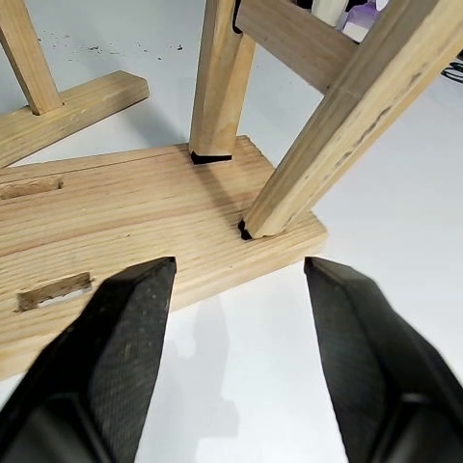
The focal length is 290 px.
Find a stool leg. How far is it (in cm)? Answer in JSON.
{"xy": [9, 14], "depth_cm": 19.4}
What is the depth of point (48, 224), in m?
0.172
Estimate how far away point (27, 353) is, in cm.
13.6
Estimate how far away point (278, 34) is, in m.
0.154
